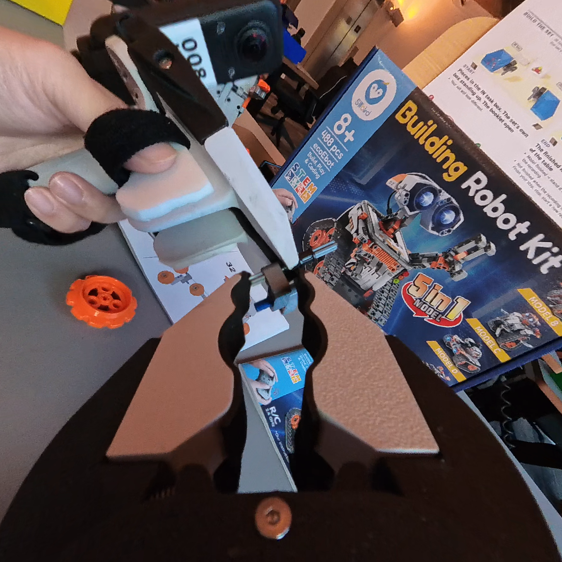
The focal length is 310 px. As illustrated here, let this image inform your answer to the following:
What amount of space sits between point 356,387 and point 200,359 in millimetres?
42

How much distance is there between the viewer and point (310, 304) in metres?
0.11

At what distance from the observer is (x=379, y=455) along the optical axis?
0.200 feet

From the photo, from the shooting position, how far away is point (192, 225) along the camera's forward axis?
0.553ft

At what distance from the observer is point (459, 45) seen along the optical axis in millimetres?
411

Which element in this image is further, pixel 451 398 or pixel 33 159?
pixel 33 159

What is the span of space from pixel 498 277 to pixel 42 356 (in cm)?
34.2

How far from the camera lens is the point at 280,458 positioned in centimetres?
21.6

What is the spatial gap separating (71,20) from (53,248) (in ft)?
1.39

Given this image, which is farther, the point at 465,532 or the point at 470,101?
the point at 470,101

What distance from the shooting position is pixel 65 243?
177 millimetres

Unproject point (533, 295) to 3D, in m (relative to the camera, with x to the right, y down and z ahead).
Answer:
(0.212, 0.014, 0.264)

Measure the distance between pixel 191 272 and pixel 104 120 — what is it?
0.535 ft

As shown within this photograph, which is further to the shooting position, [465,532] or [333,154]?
[333,154]

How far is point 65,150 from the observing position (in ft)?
0.56

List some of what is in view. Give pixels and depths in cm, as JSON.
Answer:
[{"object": "whole orange wheel", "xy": [101, 301], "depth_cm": 19.6}, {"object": "worktop", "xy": [7, 392], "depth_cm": 14.6}]

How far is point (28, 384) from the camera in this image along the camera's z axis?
153mm

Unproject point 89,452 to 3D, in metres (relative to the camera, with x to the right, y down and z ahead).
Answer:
(-0.039, 0.035, 0.061)
